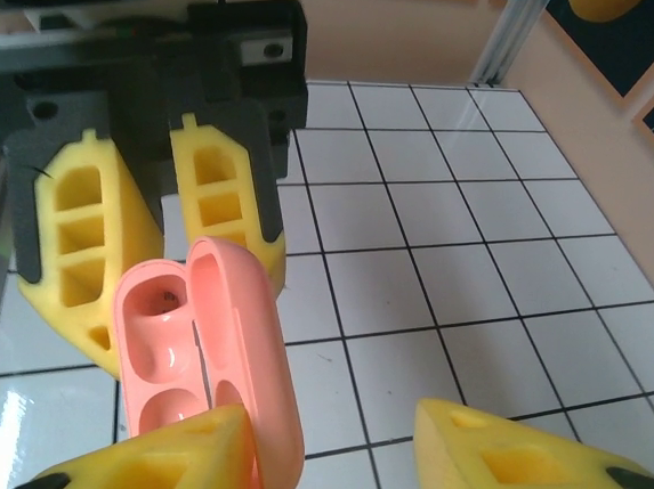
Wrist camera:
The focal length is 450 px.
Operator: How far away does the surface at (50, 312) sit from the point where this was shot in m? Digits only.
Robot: 0.107
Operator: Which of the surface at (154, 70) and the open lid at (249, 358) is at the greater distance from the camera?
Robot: surface at (154, 70)
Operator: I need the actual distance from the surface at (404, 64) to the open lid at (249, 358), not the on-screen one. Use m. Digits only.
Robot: 0.770
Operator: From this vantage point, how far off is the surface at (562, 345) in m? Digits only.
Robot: 0.471
